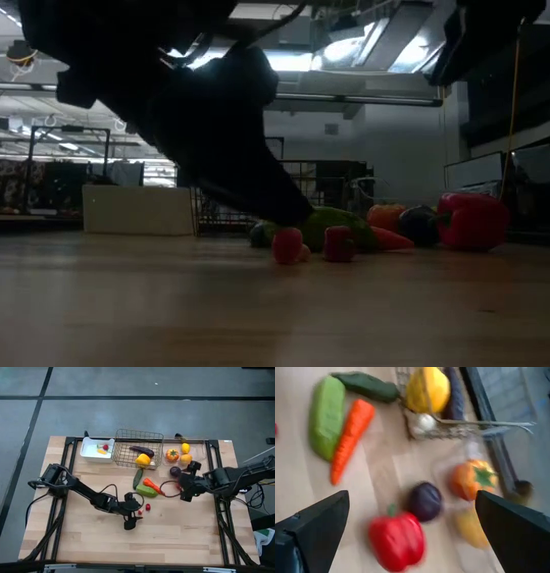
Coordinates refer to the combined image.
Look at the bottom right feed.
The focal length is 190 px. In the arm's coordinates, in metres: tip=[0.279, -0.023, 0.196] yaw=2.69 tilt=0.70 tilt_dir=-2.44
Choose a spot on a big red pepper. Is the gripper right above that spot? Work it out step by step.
Big red pepper: at (396, 539)
Where the gripper would land: (358, 515)
Offset right in the image: about 0.040 m
Offset up in the image: about -0.032 m
Image right, in the arm's axes = (cos(yaw), sin(yaw)) = (cos(2.69), sin(2.69)) = (-0.900, 0.436)
Image up, in the arm's axes = (-sin(yaw), cos(yaw)) = (-0.436, -0.900)
Move = offset right * image right + offset up * image up = 0.040 * (-0.900, 0.436) + (-0.032) * (-0.436, -0.900) = (-0.022, 0.046) m
Goal = tip + move = (0.279, -0.023) + (-0.022, 0.046) = (0.257, 0.023) m
Length of the move = sqrt((-0.022)^2 + 0.046^2) = 0.051 m
Lined up (within 0.02 m)? 0.051 >= 0.02, so no
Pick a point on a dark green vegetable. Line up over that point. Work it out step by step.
Dark green vegetable: at (365, 386)
Where the gripper would land: (358, 515)
Offset right in the image: about -0.005 m (as if seen from straight overhead; perspective puts the point's pixel right of the landing spot)
Offset up in the image: about 0.213 m
Image right, in the arm's axes = (cos(yaw), sin(yaw)) = (cos(2.69), sin(2.69)) = (-0.900, 0.436)
Image up, in the arm's axes = (-sin(yaw), cos(yaw)) = (-0.436, -0.900)
Move = offset right * image right + offset up * image up = -0.005 * (-0.900, 0.436) + 0.213 * (-0.436, -0.900) = (-0.088, -0.194) m
Goal = tip + move = (0.279, -0.023) + (-0.088, -0.194) = (0.191, -0.217) m
Length of the move = sqrt((-0.088)^2 + (-0.194)^2) = 0.213 m
Lined up before the move (within 0.02 m)? 0.213 >= 0.02, so no
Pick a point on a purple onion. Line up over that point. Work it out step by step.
Purple onion: at (424, 499)
Where the gripper would land: (358, 515)
Offset right in the image: about 0.096 m
Offset up in the image: about 0.024 m
Image right, in the arm's axes = (cos(yaw), sin(yaw)) = (cos(2.69), sin(2.69)) = (-0.900, 0.436)
Image up, in the arm's axes = (-sin(yaw), cos(yaw)) = (-0.436, -0.900)
Move = offset right * image right + offset up * image up = 0.096 * (-0.900, 0.436) + 0.024 * (-0.436, -0.900) = (-0.097, 0.020) m
Goal = tip + move = (0.279, -0.023) + (-0.097, 0.020) = (0.182, -0.003) m
Length of the move = sqrt((-0.097)^2 + 0.020^2) = 0.099 m
Lined up before the move (within 0.02 m)? 0.099 >= 0.02, so no
